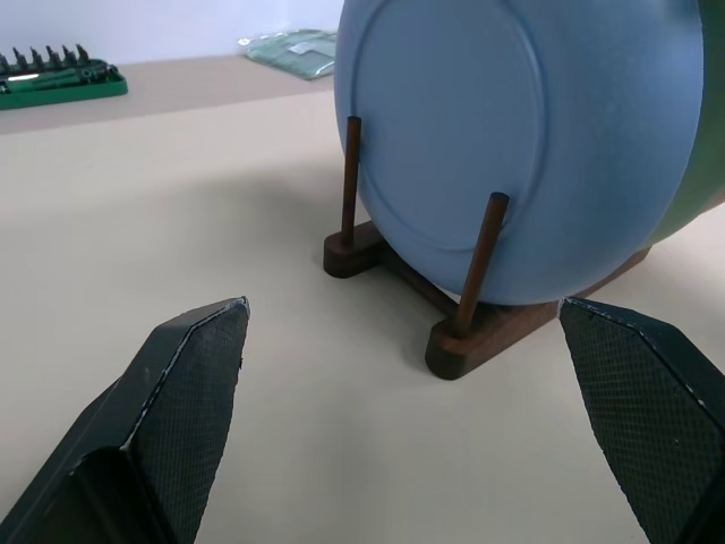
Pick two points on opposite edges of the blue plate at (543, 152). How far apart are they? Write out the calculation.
Actual span ≈ 13.9 cm
Edges: (363, 152), (690, 152)
Apparent span = 690 - 363 = 327 px
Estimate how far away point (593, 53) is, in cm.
13.1
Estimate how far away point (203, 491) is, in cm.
7.5
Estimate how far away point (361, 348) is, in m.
0.22
